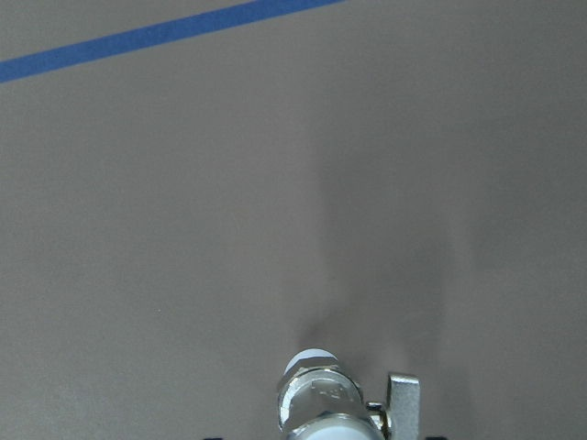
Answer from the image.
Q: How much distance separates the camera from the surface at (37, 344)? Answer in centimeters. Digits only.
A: 22.6
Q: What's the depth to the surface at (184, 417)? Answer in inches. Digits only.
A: 9.2
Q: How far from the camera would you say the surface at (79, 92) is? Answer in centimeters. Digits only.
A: 21.7
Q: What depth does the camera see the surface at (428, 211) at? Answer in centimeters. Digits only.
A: 23.2
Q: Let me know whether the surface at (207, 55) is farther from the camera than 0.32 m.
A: No.
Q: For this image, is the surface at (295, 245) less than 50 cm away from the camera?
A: Yes.
